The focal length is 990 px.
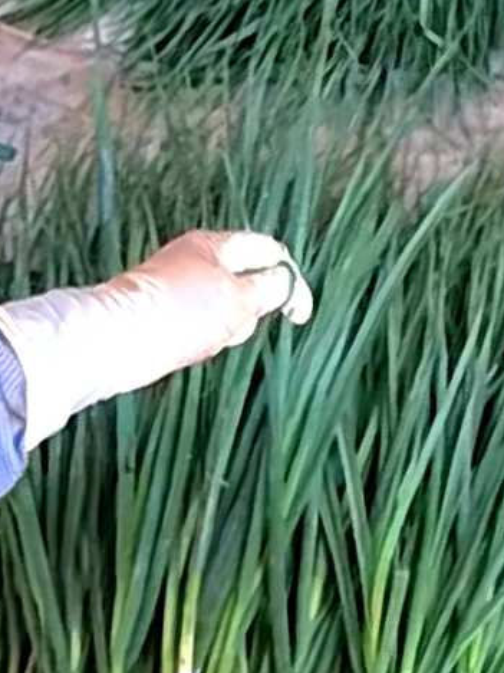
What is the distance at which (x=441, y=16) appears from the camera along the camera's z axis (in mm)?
990

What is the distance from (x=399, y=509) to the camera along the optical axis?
0.607 m

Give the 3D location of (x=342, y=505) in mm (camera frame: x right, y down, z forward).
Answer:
(59, 108, 630)

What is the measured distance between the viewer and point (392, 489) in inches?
24.24

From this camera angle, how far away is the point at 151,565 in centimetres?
60.5

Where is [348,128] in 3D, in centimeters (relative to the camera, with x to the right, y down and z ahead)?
(9.8, -20.7, 99.4)

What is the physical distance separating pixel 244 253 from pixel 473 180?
1.420 feet

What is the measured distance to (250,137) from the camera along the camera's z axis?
1014 mm

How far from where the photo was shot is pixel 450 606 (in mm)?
600

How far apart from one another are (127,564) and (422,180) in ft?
1.536

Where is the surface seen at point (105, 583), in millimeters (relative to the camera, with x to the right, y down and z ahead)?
(-89, 151, 613)

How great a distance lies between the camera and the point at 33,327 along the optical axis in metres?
0.427

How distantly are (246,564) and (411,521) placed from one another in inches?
4.24

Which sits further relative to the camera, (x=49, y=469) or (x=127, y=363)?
(x=49, y=469)

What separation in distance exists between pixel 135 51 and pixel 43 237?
1.085 feet

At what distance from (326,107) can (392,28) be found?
0.333 ft

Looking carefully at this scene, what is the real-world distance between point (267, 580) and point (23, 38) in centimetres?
68.0

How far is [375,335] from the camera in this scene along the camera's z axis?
2.226 feet

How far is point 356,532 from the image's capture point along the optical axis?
0.624 metres
